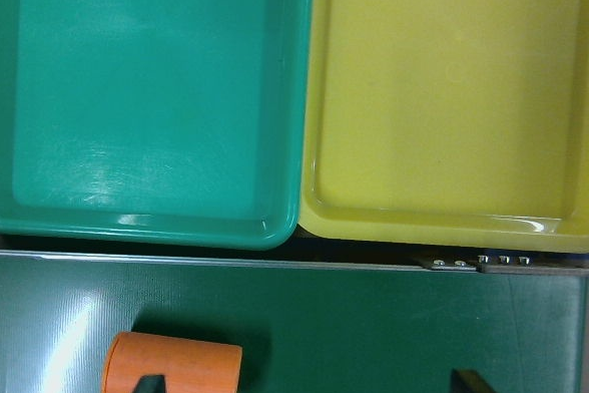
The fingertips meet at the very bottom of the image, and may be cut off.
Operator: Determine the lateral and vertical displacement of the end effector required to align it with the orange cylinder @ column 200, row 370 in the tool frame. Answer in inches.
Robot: left: 2.1in, down: 2.0in
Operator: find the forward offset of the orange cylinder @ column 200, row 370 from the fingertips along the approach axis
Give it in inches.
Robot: 4.6in
